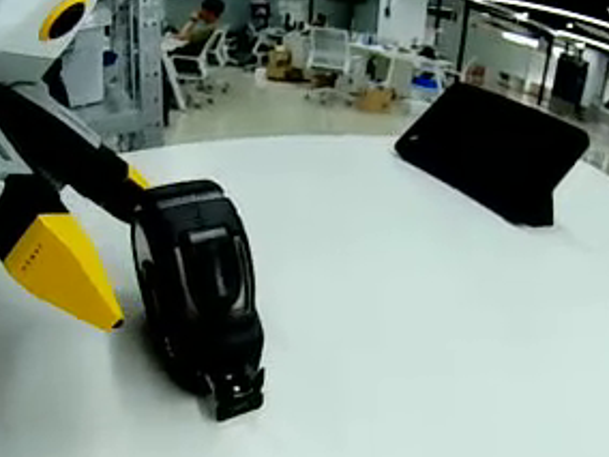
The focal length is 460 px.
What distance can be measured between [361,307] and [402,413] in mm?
88

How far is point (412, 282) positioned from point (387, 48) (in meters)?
4.793

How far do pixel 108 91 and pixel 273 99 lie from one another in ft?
10.171

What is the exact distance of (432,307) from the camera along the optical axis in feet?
0.967

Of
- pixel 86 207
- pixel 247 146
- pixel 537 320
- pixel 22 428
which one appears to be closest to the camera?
pixel 22 428

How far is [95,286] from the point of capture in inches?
5.78

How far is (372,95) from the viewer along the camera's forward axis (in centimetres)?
418.2

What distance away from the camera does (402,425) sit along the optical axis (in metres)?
0.201

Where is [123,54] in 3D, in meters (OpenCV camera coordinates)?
(-0.563, -0.608, 1.353)

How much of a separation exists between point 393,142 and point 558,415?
20.26 inches

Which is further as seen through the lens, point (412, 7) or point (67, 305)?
point (412, 7)

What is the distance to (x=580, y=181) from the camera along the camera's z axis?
725 millimetres

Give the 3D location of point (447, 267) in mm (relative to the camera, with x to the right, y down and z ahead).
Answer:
(113, 26, 350)

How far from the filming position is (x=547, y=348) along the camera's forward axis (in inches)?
10.71

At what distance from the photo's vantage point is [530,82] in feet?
16.543

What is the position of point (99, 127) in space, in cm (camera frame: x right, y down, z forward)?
(-46.6, -26.2, 98.7)

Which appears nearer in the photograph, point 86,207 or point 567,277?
point 567,277

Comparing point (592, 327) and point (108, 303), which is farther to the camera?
point (592, 327)

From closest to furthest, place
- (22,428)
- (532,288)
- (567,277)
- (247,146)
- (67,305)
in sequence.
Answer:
(67,305), (22,428), (532,288), (567,277), (247,146)

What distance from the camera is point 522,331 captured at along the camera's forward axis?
0.935ft

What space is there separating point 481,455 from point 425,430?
0.103 ft

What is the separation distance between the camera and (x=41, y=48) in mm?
176

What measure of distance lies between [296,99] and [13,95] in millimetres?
4242
